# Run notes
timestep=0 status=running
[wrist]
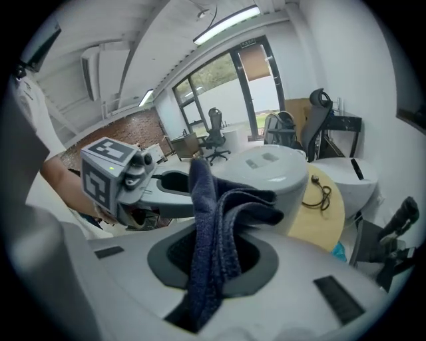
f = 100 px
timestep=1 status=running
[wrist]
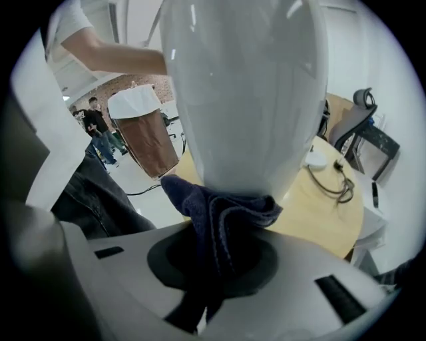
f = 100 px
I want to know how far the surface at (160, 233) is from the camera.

0.06 m

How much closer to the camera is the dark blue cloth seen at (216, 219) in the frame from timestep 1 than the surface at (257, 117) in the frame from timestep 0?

2.30 m

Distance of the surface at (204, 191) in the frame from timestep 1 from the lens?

0.10 m

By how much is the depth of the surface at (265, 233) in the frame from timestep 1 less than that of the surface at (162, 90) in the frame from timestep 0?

2.94 m

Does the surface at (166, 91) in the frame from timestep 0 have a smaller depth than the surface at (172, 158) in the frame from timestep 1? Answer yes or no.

No

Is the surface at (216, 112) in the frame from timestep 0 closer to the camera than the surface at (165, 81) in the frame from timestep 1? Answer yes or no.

Yes

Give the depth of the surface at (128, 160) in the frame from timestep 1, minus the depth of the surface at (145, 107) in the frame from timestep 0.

-1.64 m

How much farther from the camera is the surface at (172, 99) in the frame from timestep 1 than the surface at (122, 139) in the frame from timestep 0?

0.47 m

